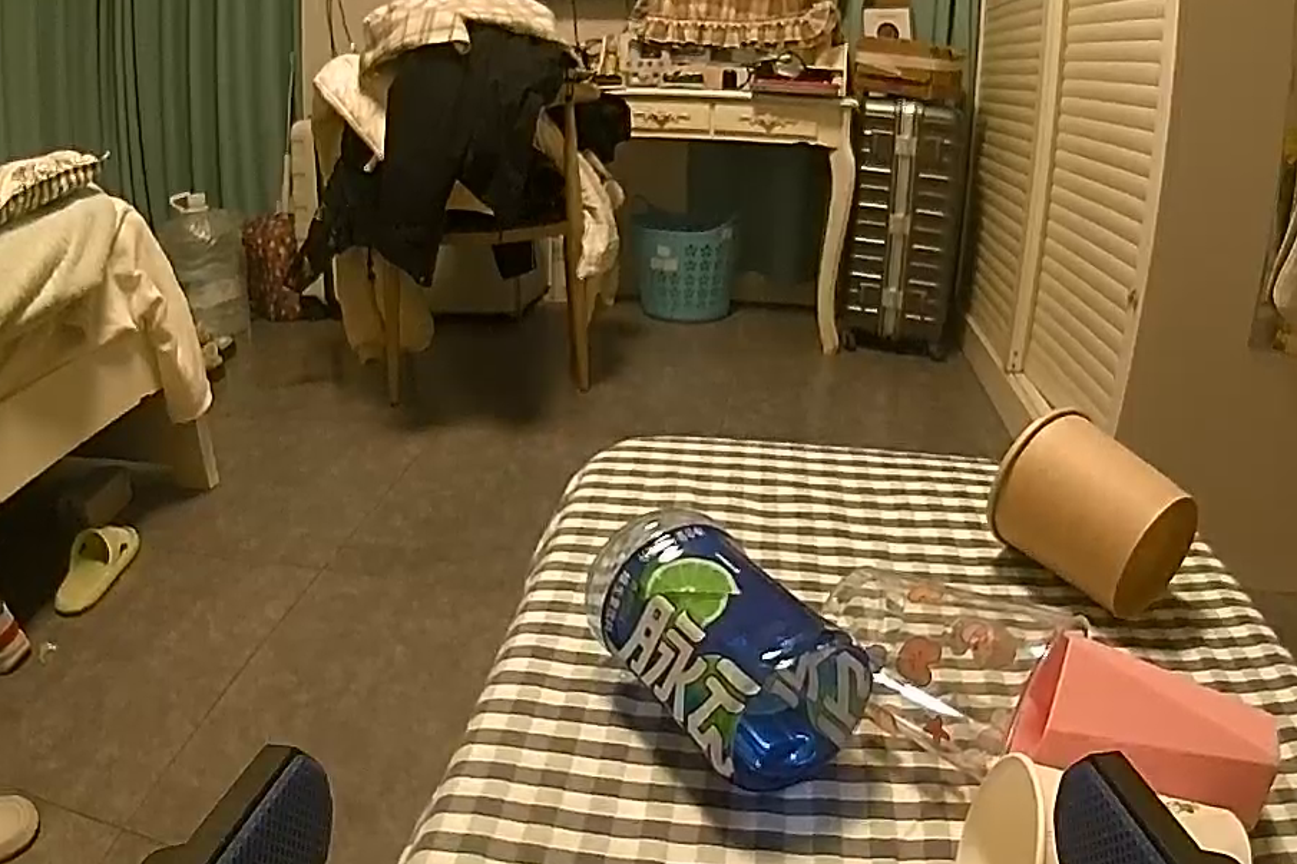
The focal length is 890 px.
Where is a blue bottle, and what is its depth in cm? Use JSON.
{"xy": [743, 665], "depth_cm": 29.2}
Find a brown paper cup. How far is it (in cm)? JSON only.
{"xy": [1078, 503], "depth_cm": 41.4}
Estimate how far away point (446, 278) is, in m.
2.410
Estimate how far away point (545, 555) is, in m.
0.467
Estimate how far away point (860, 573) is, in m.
0.431
